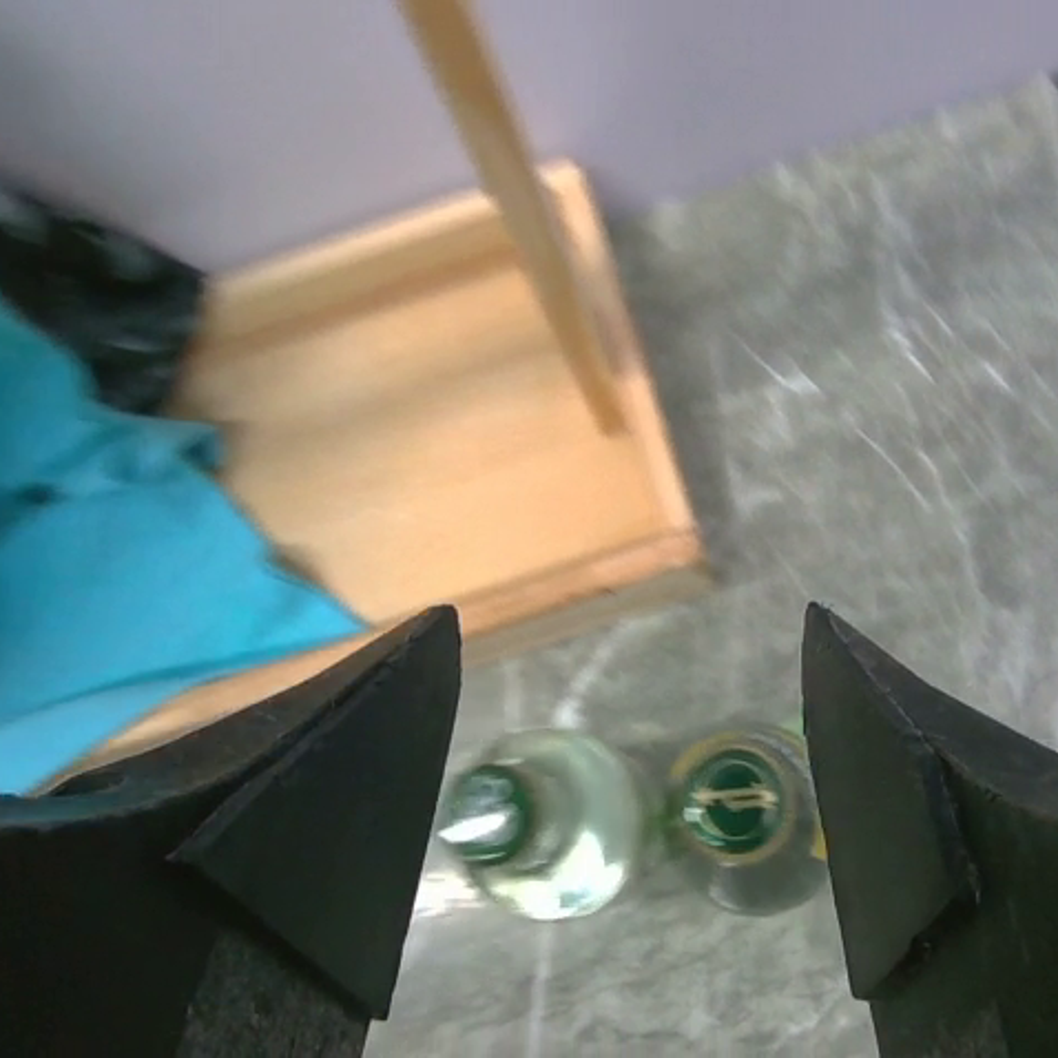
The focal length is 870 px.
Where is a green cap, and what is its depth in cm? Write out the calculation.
Location: (490, 813)
Opposite edges: (478, 864), (498, 766)
Size in pixels = sqrt((498 - 478)**2 + (864 - 766)**2) = 100 px
True size ~ 2.6 cm
Distance = focal length * true size / size in pixels = 870 * 2.6 / 100 = 22.6 cm
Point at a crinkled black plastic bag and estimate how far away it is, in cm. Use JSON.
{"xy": [111, 295], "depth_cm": 44.5}
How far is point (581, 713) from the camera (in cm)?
41.2
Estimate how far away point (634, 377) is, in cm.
40.9
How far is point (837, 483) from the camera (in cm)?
43.4
